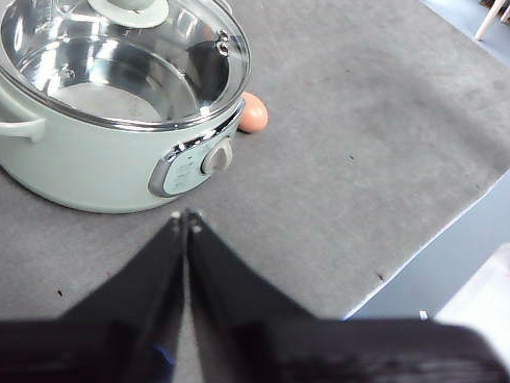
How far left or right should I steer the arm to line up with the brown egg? 3.2 inches right
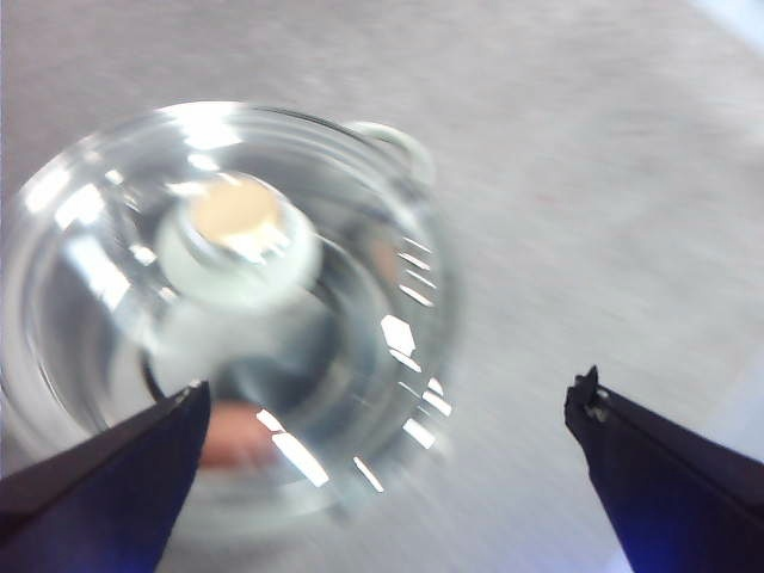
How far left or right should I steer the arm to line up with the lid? 2.6 inches left
